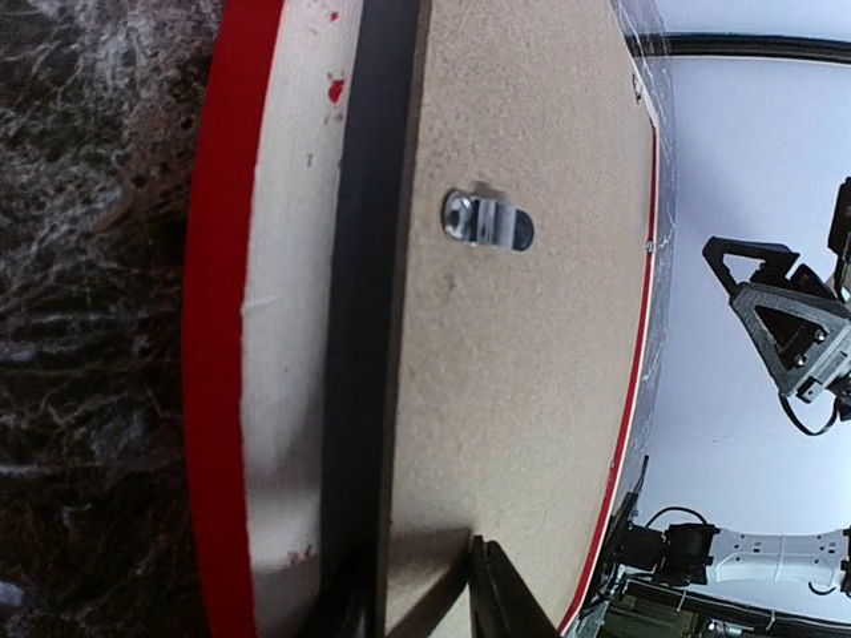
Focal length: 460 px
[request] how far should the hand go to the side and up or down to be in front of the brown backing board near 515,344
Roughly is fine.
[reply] Right by 23 mm / up by 34 mm
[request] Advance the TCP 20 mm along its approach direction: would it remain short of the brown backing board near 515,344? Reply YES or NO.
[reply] YES
